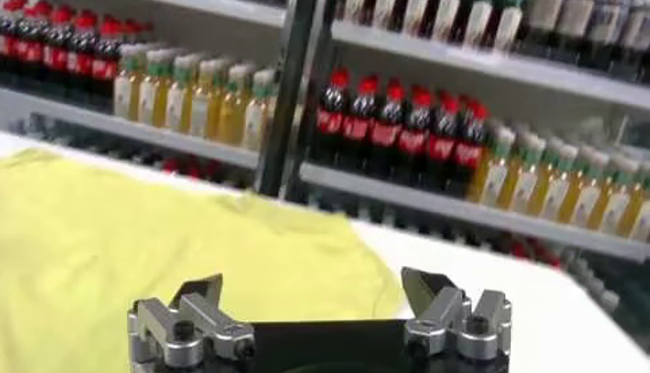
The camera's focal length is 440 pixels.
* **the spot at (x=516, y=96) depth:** 105.1 centimetres
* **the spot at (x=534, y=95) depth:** 105.3 centimetres
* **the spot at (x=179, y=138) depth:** 85.8 centimetres
